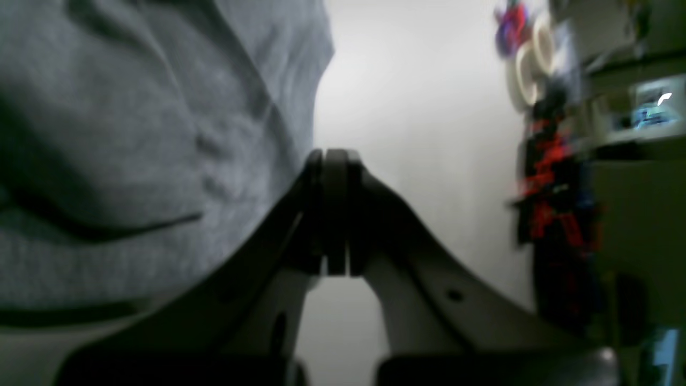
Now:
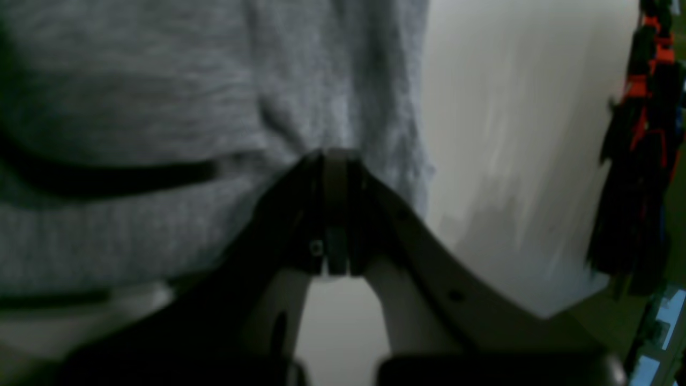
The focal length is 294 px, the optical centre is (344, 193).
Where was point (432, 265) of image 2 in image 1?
on the gripper
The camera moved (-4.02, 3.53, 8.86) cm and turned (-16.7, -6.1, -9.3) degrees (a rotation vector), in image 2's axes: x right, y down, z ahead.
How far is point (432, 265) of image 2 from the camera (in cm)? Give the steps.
Match in image 1: it moves with the camera, so can't triangulate
Depth ≈ 6.5 cm
